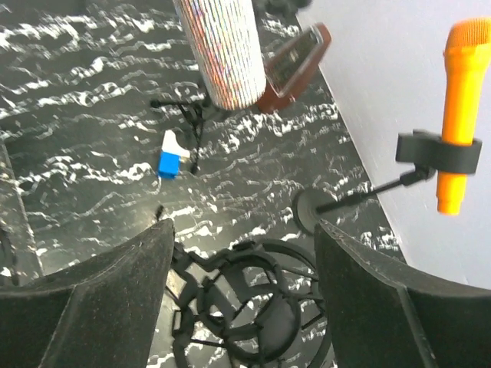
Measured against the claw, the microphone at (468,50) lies right.
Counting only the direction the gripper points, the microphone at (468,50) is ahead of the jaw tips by 0.248m.
